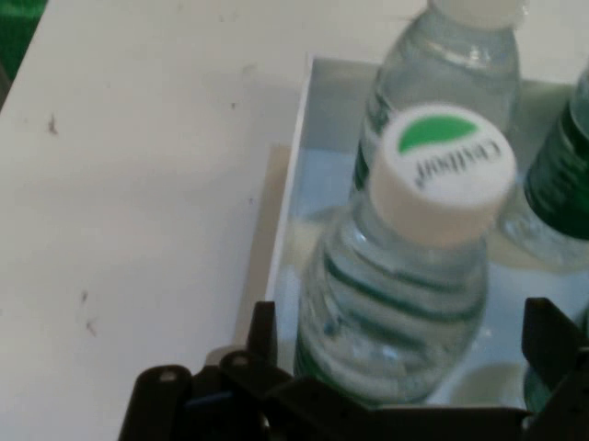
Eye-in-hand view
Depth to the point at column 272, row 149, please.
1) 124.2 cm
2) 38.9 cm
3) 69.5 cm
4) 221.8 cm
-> 2
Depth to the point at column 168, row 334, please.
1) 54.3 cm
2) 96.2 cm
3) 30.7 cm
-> 3
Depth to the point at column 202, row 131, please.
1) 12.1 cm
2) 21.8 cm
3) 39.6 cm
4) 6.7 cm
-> 3
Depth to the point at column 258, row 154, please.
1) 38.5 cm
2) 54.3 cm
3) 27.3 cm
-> 1
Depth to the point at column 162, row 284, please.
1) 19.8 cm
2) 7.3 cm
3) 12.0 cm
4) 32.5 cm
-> 4
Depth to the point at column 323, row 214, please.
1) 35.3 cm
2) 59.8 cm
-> 1
